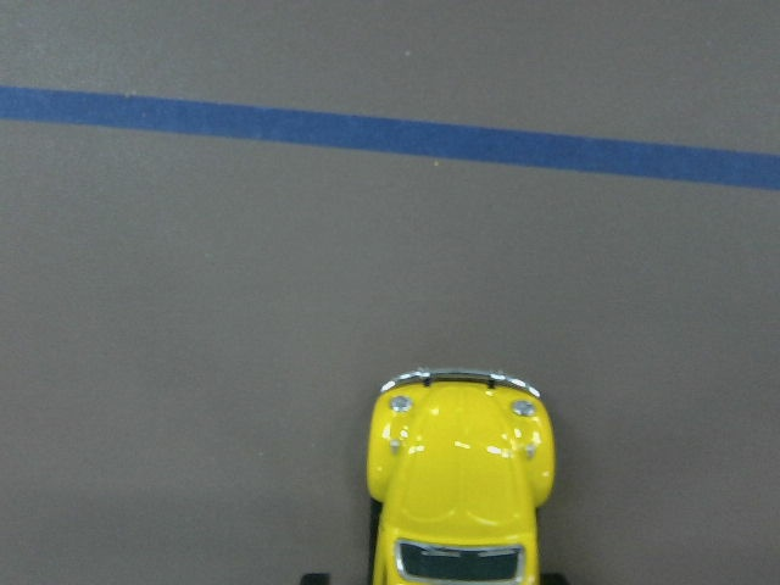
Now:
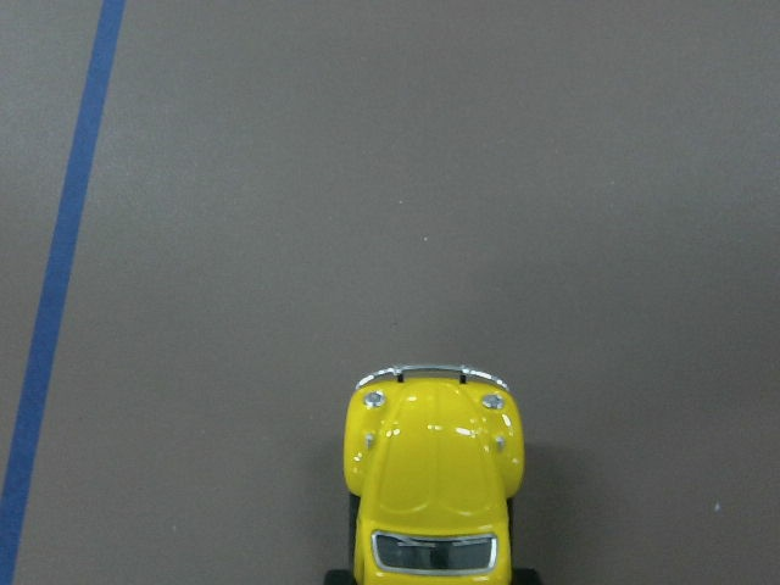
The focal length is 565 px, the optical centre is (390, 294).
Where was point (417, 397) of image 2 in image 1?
moved
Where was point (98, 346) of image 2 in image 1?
out of view
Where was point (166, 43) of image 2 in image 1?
out of view
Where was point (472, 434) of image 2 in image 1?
moved
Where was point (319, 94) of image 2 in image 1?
[202, 498]
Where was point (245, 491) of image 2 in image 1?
out of view
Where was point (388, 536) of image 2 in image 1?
moved
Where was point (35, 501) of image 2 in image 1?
out of view
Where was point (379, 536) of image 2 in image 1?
moved
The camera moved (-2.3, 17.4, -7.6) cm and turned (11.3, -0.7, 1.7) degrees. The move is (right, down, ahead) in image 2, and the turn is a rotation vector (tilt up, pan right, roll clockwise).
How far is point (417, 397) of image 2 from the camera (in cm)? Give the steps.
Same point in image 1: it moved, so can't triangulate
Depth ≈ 14.3 cm
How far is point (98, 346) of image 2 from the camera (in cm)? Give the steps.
Same point in image 1: out of view, so can't triangulate
Depth ≈ 21.1 cm
